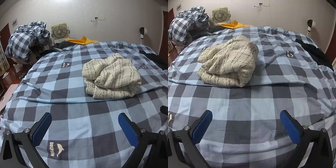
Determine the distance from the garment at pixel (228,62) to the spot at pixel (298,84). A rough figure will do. Around 29 cm.
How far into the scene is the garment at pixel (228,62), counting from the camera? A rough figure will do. 24 cm, roughly.
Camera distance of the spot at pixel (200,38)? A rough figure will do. 68 cm.
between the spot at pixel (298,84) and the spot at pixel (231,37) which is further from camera The spot at pixel (231,37) is further away.
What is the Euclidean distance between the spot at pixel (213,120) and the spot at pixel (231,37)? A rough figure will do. 66 cm
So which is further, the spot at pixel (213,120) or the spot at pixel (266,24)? The spot at pixel (266,24) lies farther out.
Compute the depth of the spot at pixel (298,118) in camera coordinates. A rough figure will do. Its depth is about 22 cm.
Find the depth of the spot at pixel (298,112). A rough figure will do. 23 cm from the camera.
